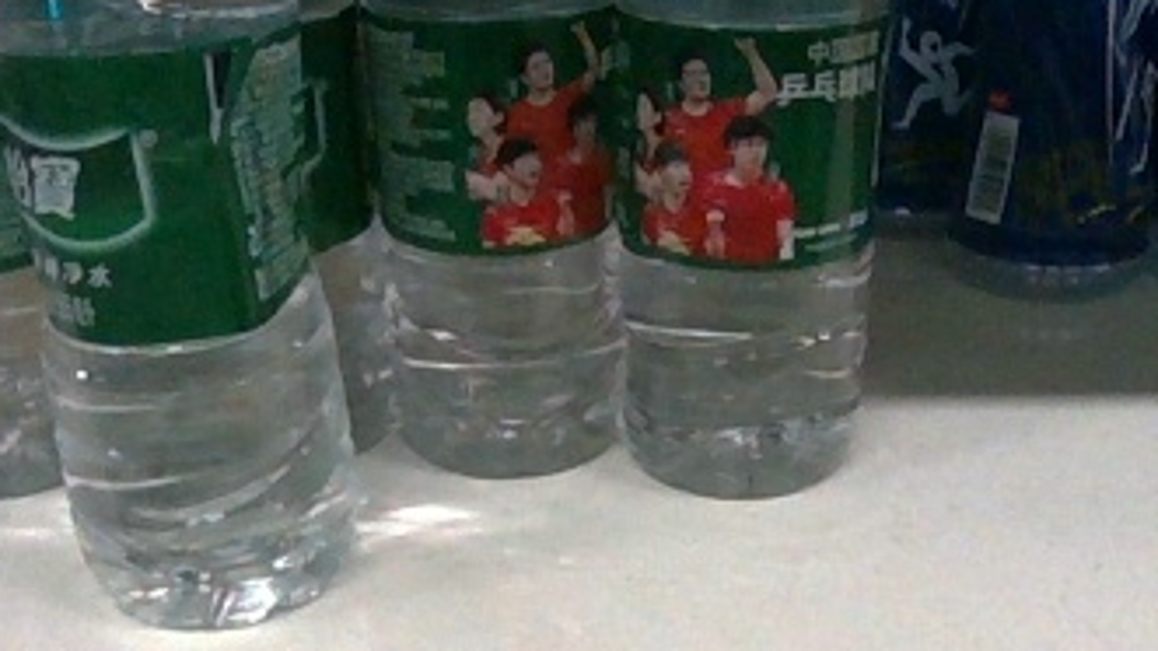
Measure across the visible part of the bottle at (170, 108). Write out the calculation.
True size ≈ 5.3 cm
Endpoints: (3, 135), (294, 89)
Apparent size = √((294 - 3)² + (135 - 89)²) = 295 px
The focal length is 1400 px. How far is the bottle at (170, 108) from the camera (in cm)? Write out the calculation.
Depth = focal length × true size / apparent size = 1400 × 5.3 / 295 = 25.2 cm
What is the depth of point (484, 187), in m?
0.326
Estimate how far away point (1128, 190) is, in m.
0.462
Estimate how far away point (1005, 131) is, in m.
0.462
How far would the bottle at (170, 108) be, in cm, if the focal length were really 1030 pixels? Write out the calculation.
Depth = focal length × true size / apparent size = 1030 × 5.3 / 295 = 18.5 cm
